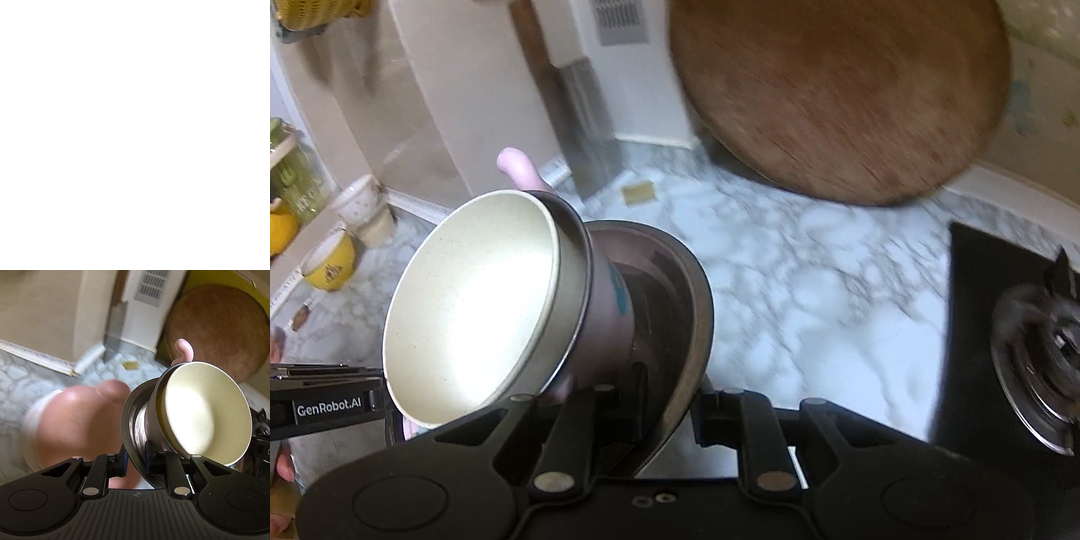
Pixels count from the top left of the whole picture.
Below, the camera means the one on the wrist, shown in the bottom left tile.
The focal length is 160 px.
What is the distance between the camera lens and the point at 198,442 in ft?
0.53

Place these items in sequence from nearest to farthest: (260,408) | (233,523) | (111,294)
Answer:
(233,523), (111,294), (260,408)

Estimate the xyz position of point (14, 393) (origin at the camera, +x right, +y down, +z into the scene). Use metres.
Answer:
(-0.310, -0.030, 0.312)

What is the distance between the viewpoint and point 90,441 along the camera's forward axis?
272 mm

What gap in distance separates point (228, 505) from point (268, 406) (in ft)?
2.98

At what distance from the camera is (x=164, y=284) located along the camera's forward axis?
1.142ft

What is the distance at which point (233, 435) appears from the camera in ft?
0.49

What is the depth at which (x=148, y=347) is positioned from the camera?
20.05 inches

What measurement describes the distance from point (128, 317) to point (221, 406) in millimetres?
422

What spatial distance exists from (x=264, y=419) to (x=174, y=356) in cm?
45.1

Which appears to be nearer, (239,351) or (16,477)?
(16,477)

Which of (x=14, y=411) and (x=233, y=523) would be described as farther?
(x=14, y=411)

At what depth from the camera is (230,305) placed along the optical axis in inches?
12.45

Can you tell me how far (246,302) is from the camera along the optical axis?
28.8 cm

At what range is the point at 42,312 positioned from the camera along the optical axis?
24.5 centimetres

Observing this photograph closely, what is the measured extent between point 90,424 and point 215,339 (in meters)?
0.44

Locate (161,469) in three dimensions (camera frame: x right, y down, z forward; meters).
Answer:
(0.017, 0.042, 0.095)
